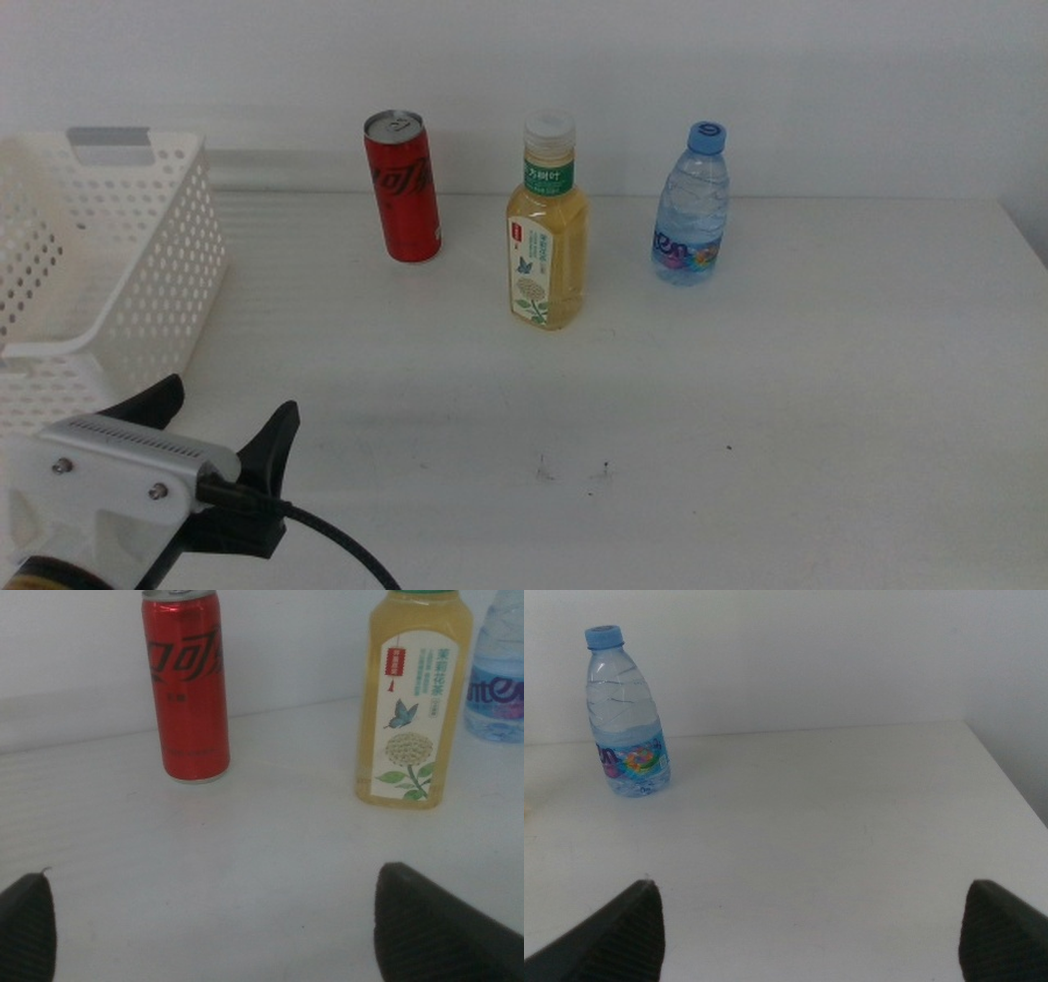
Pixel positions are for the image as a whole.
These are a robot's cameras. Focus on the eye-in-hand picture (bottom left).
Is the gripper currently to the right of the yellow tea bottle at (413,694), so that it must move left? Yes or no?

no

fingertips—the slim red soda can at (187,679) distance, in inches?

10.6 in

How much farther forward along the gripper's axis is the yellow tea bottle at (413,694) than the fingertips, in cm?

22.3 cm

